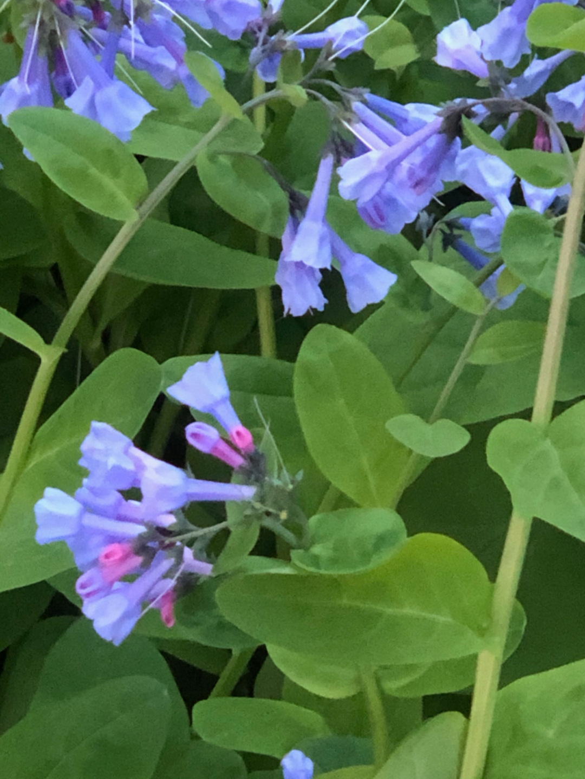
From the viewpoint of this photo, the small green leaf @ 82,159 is 10in away.
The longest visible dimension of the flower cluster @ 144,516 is 2in.
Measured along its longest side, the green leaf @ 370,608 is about 2in.
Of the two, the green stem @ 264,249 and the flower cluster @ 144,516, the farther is the green stem.
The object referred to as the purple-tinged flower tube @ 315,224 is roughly 1in long.
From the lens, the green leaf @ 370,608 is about 9in away.
